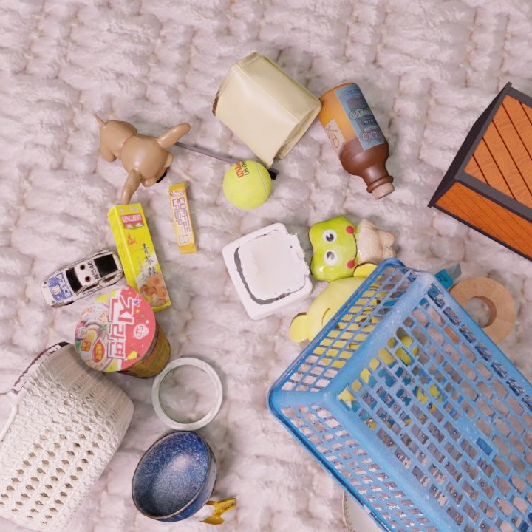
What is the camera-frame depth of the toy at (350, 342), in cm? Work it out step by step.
Opposite edges: (401, 264), (293, 391)
True size across the line of sight ≈ 21.3 cm
Size in the image = √((401 - 293)² + (391 - 264)²) = 167 px
Focal length ≈ 680 px
Distance = focal length × true size / size in the image = 680 × 21.3 / 167 = 86.7 cm
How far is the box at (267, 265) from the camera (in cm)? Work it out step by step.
Opposite edges: (251, 232), (285, 306)
True size across the line of sight ≈ 10.6 cm
Size in the image = √((285 - 251)² + (306 - 232)²) = 81 px
Distance = focal length × true size / size in the image = 680 × 10.6 / 81 = 89.0 cm
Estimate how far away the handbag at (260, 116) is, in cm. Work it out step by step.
Opposite edges: (226, 73), (300, 139)
True size across the line of sight ≈ 13.2 cm
Size in the image = √((300 - 226)² + (139 - 73)²) = 99 px
Distance = focal length × true size / size in the image = 680 × 13.2 / 99 = 90.7 cm
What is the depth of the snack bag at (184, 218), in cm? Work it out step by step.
Opposite edges: (175, 184), (188, 253)
True size across the line of sight ≈ 9.6 cm
Size in the image = √((188 - 175)² + (253 - 184)²) = 70 px
Distance = focal length × true size / size in the image = 680 × 9.6 / 70 = 93.3 cm
